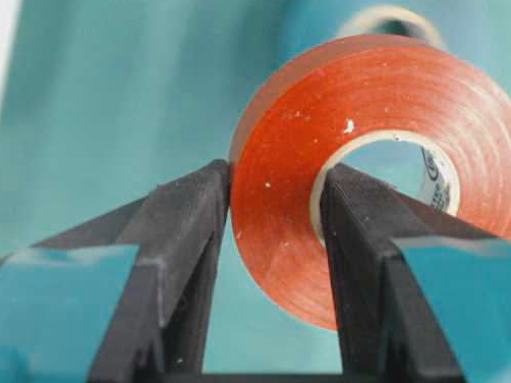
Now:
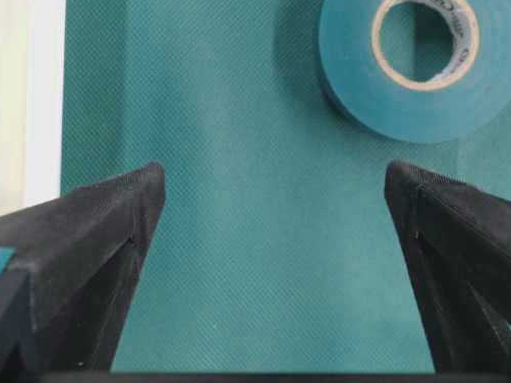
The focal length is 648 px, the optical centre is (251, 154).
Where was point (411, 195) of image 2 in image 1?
on the gripper
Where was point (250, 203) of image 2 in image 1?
hidden
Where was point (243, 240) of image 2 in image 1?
hidden
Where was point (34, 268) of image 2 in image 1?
on the gripper
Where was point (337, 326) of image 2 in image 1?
[227, 305]
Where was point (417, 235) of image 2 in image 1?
on the gripper
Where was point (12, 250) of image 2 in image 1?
on the gripper
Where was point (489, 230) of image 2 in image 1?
on the gripper
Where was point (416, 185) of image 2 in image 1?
on the gripper
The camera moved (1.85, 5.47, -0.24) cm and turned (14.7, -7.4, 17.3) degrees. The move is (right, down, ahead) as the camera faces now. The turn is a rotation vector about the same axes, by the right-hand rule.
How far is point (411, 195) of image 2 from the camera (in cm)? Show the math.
Same point in image 1: it moves with the camera, so can't triangulate
Depth by eye ~ 14.1 cm
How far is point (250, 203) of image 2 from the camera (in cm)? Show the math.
Same point in image 1: hidden, so can't triangulate
Depth by eye ~ 23.0 cm
